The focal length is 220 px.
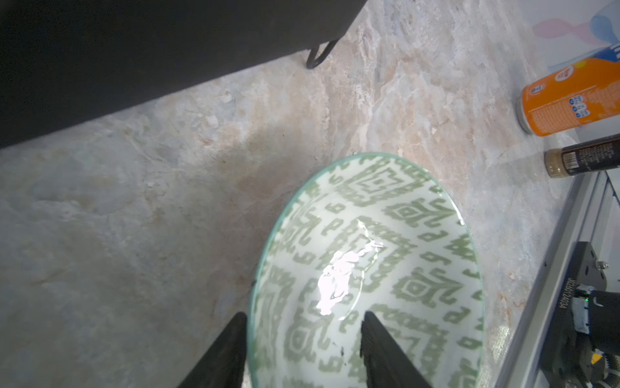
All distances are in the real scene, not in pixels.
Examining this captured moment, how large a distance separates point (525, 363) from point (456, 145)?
218mm

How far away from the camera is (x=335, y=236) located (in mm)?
131

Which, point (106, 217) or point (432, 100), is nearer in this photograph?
point (106, 217)

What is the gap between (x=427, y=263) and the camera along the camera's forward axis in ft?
0.417

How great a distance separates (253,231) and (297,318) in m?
0.049

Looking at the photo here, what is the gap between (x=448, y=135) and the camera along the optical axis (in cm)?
21.4

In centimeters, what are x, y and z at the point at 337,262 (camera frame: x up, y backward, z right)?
(-3.6, -13.3, 2.0)

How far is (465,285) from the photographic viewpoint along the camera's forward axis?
115 millimetres

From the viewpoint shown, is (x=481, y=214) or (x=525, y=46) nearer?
(x=481, y=214)

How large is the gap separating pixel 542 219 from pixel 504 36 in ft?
0.768

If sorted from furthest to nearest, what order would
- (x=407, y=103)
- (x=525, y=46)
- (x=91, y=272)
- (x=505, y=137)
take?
(x=525, y=46) > (x=505, y=137) > (x=407, y=103) > (x=91, y=272)

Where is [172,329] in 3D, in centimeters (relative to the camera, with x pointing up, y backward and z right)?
(-5.7, -10.2, -6.2)

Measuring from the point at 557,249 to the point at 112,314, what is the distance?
17.69 inches

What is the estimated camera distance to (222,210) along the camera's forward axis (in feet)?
0.387

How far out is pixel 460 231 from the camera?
0.113 meters

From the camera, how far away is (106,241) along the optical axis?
0.096m

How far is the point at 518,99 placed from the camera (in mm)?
283

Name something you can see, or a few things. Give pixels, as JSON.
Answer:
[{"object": "orange can", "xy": [571, 97]}, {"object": "dark jar", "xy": [583, 159]}, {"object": "black base plate", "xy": [585, 268]}]
